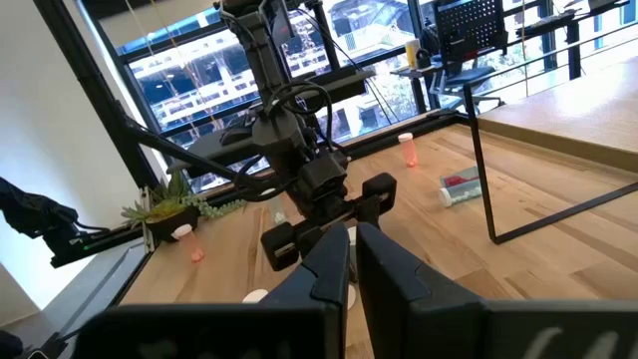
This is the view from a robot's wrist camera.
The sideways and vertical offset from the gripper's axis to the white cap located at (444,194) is 156mm right and 125mm down.
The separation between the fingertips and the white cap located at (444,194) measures 383mm.
